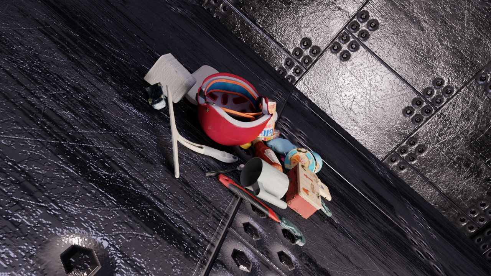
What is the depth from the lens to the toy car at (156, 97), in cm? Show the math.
Edge pixels: (152, 84), (159, 109)
Physical span parallel to the image plane ≈ 6.8 cm
Span in the image = √((159 − 152)² + (109 − 84)²) = 26 px
Focal length ≈ 350 px
Distance = focal length × physical span / span in the image = 350 × 6.8 / 26 = 91.5 cm
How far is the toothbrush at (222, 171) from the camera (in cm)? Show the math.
Edge pixels: (205, 175), (244, 166)
Physical span parallel to the image plane ≈ 9.9 cm
Span in the image = √((244 − 205)² + (175 − 166)²) = 40 px
Distance = focal length × physical span / span in the image = 350 × 9.9 / 40 = 86.6 cm
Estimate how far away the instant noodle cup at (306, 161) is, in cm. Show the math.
Edge pixels: (285, 157), (322, 162)
Physical span parallel to the image plane ≈ 13.2 cm
Span in the image = √((322 − 285)² + (162 − 157)²) = 37 px
Distance = focal length × physical span / span in the image = 350 × 13.2 / 37 = 124.9 cm
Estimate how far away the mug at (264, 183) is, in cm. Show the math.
Edge pixels: (240, 175), (287, 205)
Physical span parallel to the image plane ≈ 14.3 cm
Span in the image = √((287 − 240)² + (205 − 175)²) = 56 px
Distance = focal length × physical span / span in the image = 350 × 14.3 / 56 = 89.4 cm
